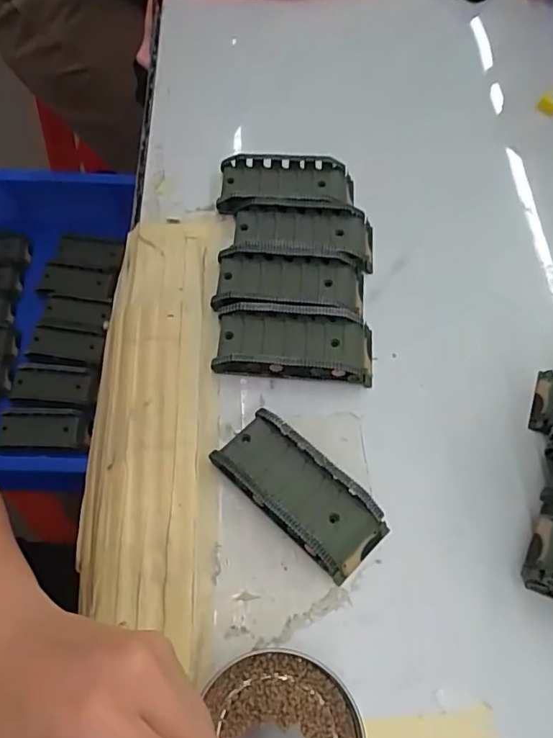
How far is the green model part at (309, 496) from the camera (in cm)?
28.8
